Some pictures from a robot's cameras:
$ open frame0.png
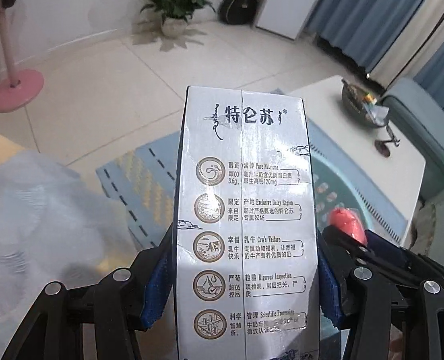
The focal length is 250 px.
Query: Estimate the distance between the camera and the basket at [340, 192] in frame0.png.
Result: Approximately 0.338m.
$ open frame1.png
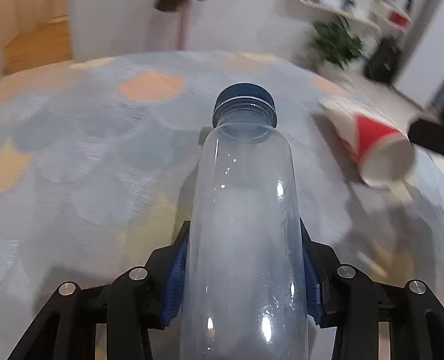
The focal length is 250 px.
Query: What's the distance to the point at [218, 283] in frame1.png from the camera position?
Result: Its depth is about 0.080m.
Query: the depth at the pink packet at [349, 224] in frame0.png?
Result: I'd estimate 0.183m.
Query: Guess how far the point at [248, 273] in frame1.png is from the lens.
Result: Estimated at 0.081m.
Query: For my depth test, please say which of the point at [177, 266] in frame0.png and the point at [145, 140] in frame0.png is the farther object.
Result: The point at [145, 140] in frame0.png, I'd say.
